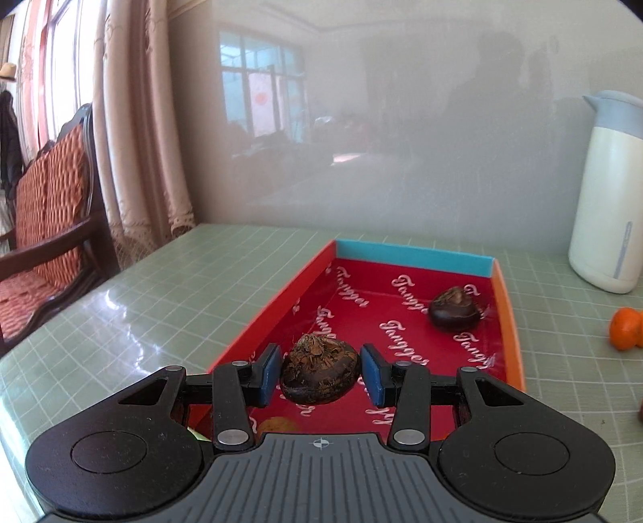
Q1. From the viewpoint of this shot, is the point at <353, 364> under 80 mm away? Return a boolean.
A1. False

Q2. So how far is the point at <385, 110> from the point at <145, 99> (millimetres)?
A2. 486 mm.

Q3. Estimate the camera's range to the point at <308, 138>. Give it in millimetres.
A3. 472 mm.

